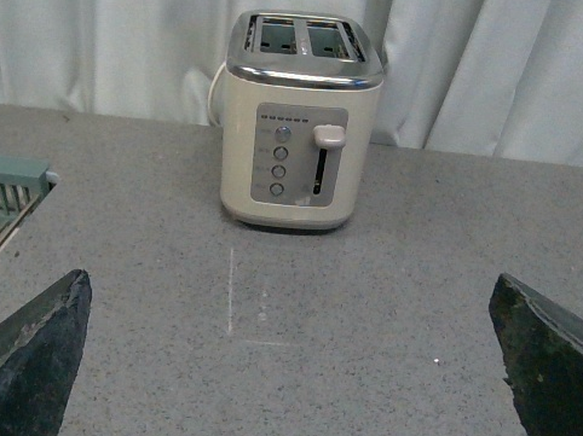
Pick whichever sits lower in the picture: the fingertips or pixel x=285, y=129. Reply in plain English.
The fingertips are lower in the picture.
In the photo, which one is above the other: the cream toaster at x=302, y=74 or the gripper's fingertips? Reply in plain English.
The cream toaster at x=302, y=74 appears above the gripper's fingertips in the photo.
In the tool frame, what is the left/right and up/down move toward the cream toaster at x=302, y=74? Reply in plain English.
In the gripper frame, pointing the fingers straight at the cream toaster at x=302, y=74 calls for a shift of 4.6 centimetres to the right and 4.9 centimetres down.
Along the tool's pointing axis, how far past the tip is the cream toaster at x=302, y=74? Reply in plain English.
Around 35.1 centimetres forward.
